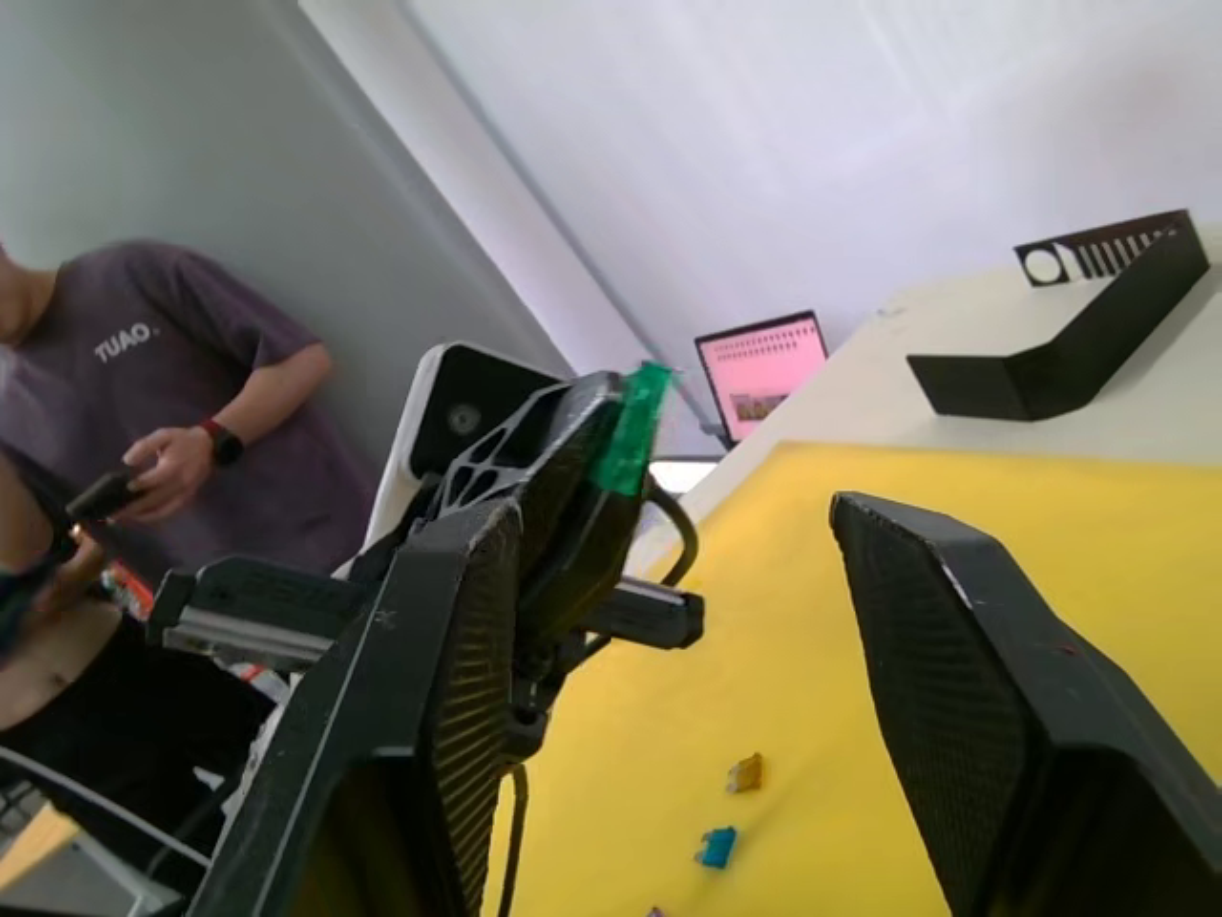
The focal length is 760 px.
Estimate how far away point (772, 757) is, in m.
0.39
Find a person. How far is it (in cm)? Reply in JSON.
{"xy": [115, 419], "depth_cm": 107.1}
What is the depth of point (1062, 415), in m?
0.54
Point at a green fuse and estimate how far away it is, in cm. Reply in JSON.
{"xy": [631, 426], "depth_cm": 11.7}
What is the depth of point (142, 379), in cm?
107.9
